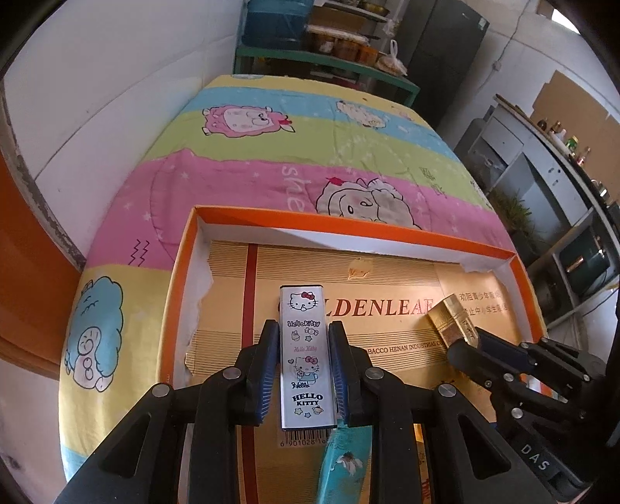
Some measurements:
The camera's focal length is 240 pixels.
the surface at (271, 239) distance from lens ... 0.154 metres
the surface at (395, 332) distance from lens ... 0.144 metres
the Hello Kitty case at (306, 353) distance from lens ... 0.114 metres
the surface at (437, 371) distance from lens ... 0.133 metres
